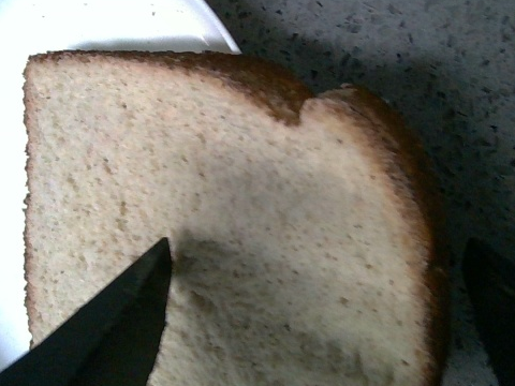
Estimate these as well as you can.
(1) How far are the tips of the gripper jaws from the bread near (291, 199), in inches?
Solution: I'd put it at 0.9 in.
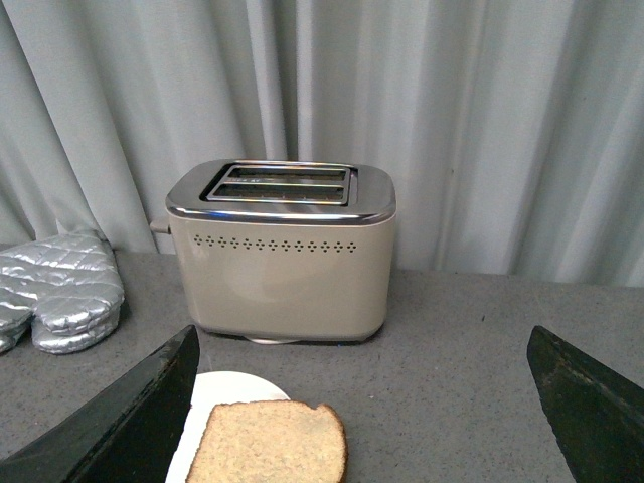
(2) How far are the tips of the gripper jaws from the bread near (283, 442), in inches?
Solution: I'd put it at 11.5 in.
